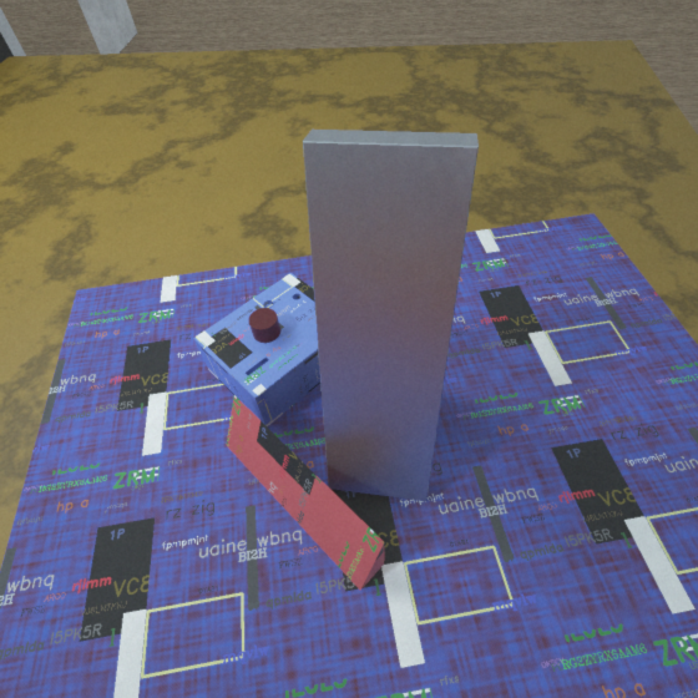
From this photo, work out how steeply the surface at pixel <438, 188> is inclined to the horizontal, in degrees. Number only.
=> 77
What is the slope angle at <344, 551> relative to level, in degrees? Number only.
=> 65
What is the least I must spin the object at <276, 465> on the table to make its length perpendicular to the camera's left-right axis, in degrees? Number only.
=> 41
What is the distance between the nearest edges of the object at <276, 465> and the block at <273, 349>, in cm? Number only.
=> 0.9
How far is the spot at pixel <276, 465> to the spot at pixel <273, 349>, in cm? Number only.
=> 8.7
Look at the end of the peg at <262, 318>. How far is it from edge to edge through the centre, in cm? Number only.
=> 2.2
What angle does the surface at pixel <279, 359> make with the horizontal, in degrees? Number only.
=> 0
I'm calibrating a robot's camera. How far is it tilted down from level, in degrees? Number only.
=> 52
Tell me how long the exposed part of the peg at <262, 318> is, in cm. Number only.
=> 1.6
